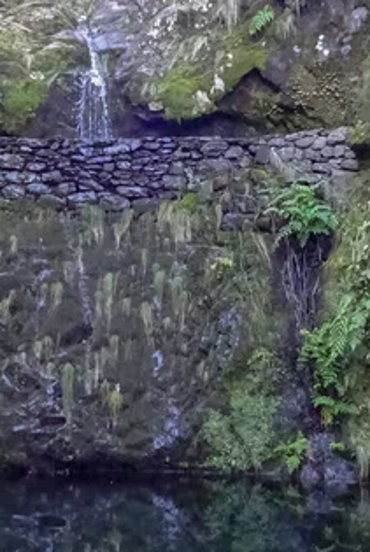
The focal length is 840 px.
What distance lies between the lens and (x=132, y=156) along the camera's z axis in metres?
11.2

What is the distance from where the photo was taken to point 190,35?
13.2m

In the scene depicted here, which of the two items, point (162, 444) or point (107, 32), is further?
point (107, 32)

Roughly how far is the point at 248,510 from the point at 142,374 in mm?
2561

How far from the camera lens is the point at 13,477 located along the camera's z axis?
32.2ft

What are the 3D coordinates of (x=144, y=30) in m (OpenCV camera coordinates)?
(-0.66, -4.01, 13.78)

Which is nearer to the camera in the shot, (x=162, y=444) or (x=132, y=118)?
(x=162, y=444)

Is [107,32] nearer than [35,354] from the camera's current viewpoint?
No

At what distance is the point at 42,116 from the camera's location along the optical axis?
12122 millimetres

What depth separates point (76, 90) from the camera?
495 inches

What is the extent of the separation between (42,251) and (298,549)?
5.31m

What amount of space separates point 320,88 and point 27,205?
4.48 meters

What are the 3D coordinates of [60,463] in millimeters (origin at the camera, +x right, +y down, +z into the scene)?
(-1498, 2257, 10010)

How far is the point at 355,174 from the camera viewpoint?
10.9 meters

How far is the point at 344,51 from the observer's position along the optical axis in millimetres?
12124

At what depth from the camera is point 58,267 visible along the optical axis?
1064cm

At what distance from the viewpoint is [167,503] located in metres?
8.66

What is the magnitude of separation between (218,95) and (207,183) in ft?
5.74

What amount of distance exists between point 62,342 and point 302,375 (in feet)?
9.77

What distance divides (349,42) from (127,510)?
745 centimetres

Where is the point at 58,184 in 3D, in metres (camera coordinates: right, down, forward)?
(-1.67, -1.20, 11.08)
